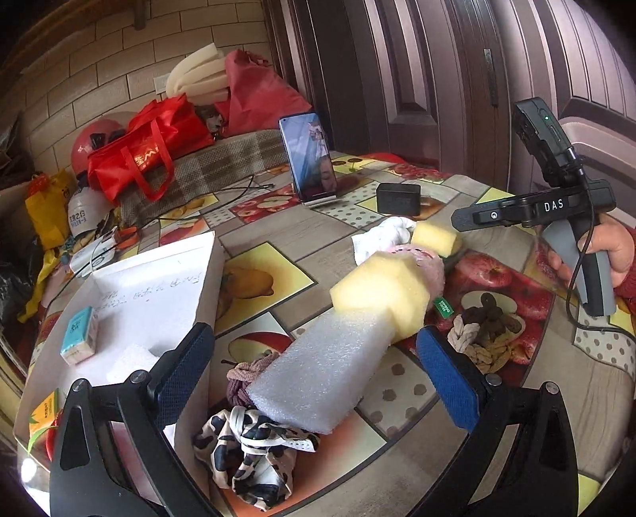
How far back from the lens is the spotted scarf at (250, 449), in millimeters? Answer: 91 mm
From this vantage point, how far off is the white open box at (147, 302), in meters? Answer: 0.251 m
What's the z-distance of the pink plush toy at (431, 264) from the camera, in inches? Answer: 7.0 in
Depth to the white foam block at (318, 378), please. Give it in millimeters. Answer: 110 mm
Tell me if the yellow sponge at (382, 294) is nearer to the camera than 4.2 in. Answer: No
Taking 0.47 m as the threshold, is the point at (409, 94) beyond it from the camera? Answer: Yes
